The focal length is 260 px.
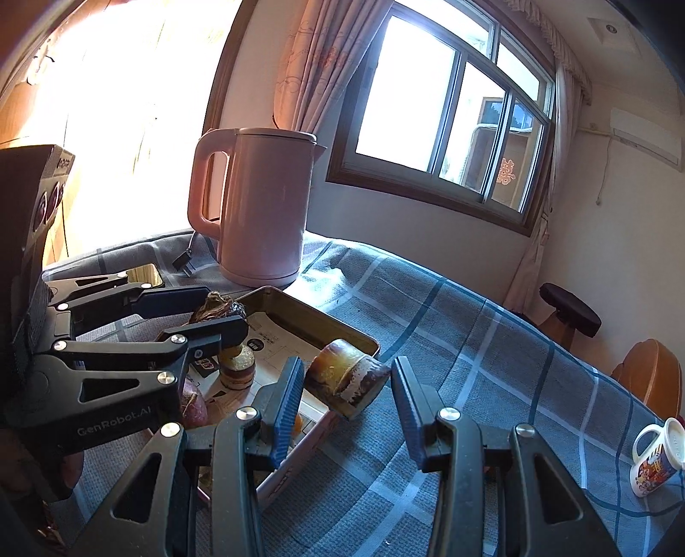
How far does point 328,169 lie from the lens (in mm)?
1029

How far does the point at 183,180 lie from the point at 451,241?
1.49 meters

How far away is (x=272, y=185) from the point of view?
320 mm

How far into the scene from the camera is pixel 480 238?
1614 mm

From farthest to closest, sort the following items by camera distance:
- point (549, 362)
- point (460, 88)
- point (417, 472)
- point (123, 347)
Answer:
point (460, 88) > point (549, 362) > point (417, 472) > point (123, 347)

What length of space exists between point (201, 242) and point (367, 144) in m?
1.01

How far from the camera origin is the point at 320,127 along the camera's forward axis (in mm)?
829

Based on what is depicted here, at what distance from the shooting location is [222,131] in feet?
0.92

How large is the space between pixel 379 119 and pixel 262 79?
1.948 feet

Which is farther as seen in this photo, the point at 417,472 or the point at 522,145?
the point at 522,145

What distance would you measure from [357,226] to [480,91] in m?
1.24

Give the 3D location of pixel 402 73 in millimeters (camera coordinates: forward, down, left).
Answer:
(948, -1109, -287)

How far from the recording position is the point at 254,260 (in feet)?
1.18

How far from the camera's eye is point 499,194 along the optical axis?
163.4 cm

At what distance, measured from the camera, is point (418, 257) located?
1.48 m

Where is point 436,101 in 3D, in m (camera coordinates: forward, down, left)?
(1.087, -1.056, -0.495)

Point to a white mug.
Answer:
(657, 458)

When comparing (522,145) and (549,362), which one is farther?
(522,145)
